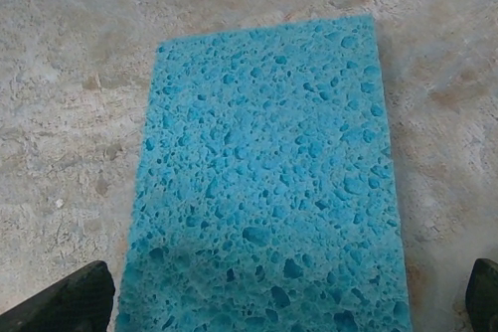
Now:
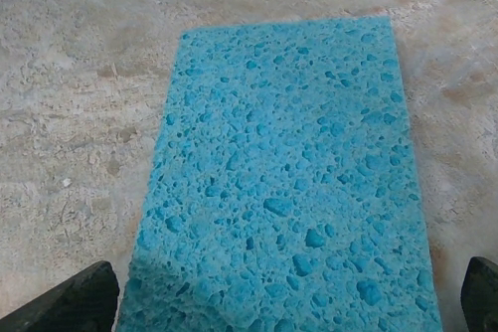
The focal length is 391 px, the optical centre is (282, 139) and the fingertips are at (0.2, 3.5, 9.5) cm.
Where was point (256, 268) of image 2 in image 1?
[236, 301]
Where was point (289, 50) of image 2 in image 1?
[267, 60]
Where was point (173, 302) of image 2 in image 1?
out of view
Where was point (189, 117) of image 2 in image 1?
[168, 141]
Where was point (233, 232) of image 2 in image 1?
[214, 263]
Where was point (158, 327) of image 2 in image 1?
out of view
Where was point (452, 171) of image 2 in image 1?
[436, 185]
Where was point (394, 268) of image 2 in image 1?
[370, 300]
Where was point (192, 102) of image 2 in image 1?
[170, 124]
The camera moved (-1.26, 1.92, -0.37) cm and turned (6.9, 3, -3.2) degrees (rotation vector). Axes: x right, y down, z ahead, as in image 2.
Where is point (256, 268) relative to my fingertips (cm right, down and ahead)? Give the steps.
In image 1: (236, 301)
Lens distortion: small
With the camera's turn undone = (236, 301) rotated by (-6.9, -3, 3.2) degrees = (201, 357)
Shift in y = 357 - 268 = 89 px
Pixels from centre = 357 - 139 = 218 px
Depth = (focal length * move down - pixels from centre * move ahead) / shift = (391 * 1.92 - 218 * (-0.37)) / 89 = (750.72 - (-80.66)) / 89 = 831.38 / 89 = 9.3 cm
Right of the camera = (x - centre x) * depth / focal length = (256 - 282) * 9.3 / 391 = -0.6 cm
Down from the camera = (y - centre y) * depth / focal length = (268 - 139) * 9.3 / 391 = 3.1 cm
Offset = (right, down, depth) - fingertips = (-0.6, 3.1, 9.3) - (0.2, 3.5, 9.5) = (-0.8, -0.4, -0.2) cm
Would the fingertips close on that exact spot? yes
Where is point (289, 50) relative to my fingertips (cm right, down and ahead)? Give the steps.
In image 1: (267, 60)
Lens distortion: small
With the camera's turn undone = (267, 60) rotated by (-6.9, -3, 3.2) degrees = (250, 107)
Shift in y = 107 - 50 = 57 px
Pixels from centre = 107 - 139 = -32 px
Depth = (focal length * move down - pixels from centre * move ahead) / shift = (391 * 1.92 - (-32) * (-0.37)) / 57 = (750.72 - 11.84) / 57 = 738.88 / 57 = 13.0 cm
Right of the camera = (x - centre x) * depth / focal length = (289 - 282) * 13.0 / 391 = 0.2 cm
Down from the camera = (y - centre y) * depth / focal length = (50 - 139) * 13.0 / 391 = -3.0 cm
Offset = (right, down, depth) - fingertips = (0.2, -3.0, 13.0) - (0.2, 3.5, 9.5) = (0.0, -6.5, 3.5) cm
Would the fingertips close on that exact spot? no
